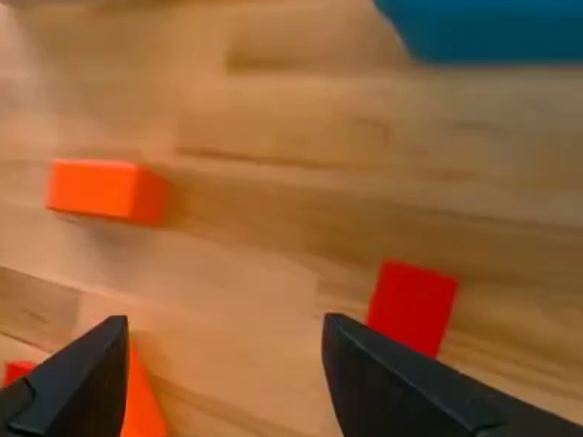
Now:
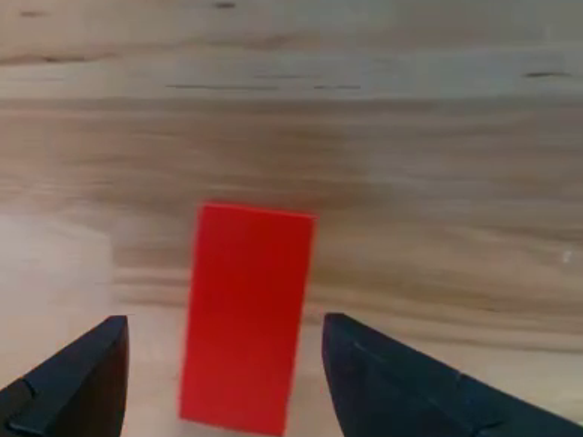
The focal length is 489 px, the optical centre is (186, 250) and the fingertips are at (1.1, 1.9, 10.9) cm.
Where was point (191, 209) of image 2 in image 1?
[376, 264]
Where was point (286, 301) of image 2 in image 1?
[430, 336]
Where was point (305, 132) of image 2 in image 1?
[462, 231]
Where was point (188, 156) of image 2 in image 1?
[380, 233]
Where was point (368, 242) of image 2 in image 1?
[497, 307]
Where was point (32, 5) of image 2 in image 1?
[303, 136]
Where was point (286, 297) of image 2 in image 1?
[431, 333]
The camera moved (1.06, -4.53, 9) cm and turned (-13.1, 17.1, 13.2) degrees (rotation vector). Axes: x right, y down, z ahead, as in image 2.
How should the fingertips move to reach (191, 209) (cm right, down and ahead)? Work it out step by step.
Same point in image 1: (376, 264)
Lens distortion: small
Without the rotation = (376, 264) rotated by (13.1, -17.1, -13.2) degrees = (210, 128)
Parallax in y = 128 - 209 = -81 px
Pixels from centre = 128 - 250 = -122 px
Depth = (focal length * move down - pixels from centre * move ahead) / parallax = (489 * (-4.53) - (-122) * 9) / (-81) = (-2215.17 - (-1098)) / (-81) = -1117.17 / (-81) = 13.8 cm
Right of the camera = (x - centre x) * depth / focal length = (191 - 186) * 13.8 / 489 = 0.1 cm
Down from the camera = (y - centre y) * depth / focal length = (209 - 250) * 13.8 / 489 = -1.2 cm
From the fingertips = (right, down, depth) - fingertips = (0.1, -1.2, 13.8) - (1.1, 1.9, 10.9) = (-1.0, -3.1, 2.9) cm
Would the fingertips close on that exact spot? no
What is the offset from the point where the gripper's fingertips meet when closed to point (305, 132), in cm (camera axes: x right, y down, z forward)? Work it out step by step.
Same point in image 1: (462, 231)
Lens distortion: small
Without the rotation = (462, 231) rotated by (13.1, -17.1, -13.2) degrees = (279, 81)
Parallax in y = 81 - 132 = -51 px
Pixels from centre = 81 - 250 = -169 px
Depth = (focal length * move down - pixels from centre * move ahead) / parallax = (489 * (-4.53) - (-169) * 9) / (-51) = (-2215.17 - (-1521)) / (-51) = -694.17 / (-51) = 13.6 cm
Right of the camera = (x - centre x) * depth / focal length = (305 - 186) * 13.6 / 489 = 3.3 cm
Down from the camera = (y - centre y) * depth / focal length = (132 - 250) * 13.6 / 489 = -3.3 cm
From the fingertips = (right, down, depth) - fingertips = (3.3, -3.3, 13.6) - (1.1, 1.9, 10.9) = (2.2, -5.2, 2.7) cm
Would the fingertips close on that exact spot? no
